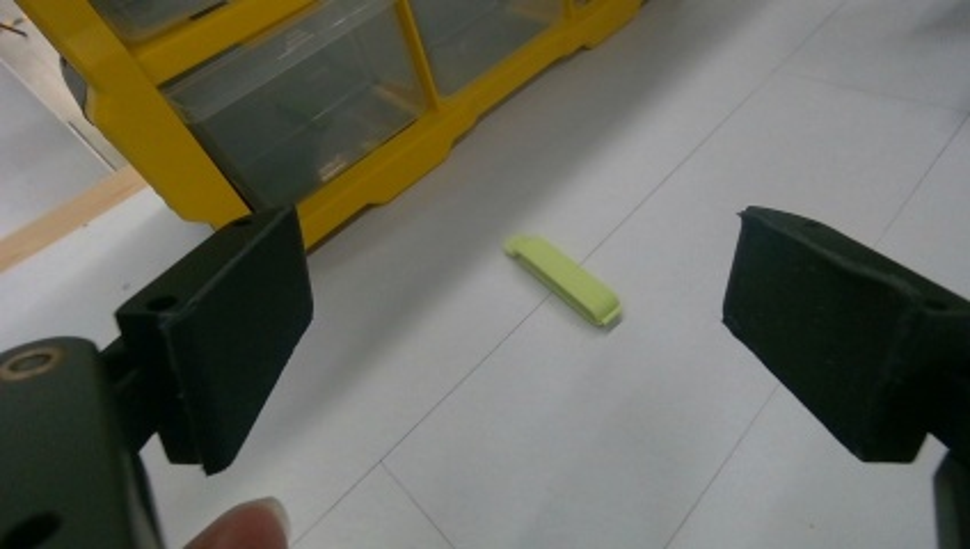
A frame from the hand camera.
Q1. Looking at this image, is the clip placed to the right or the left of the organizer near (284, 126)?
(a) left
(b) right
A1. b

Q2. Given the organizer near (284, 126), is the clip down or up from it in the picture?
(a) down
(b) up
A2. a

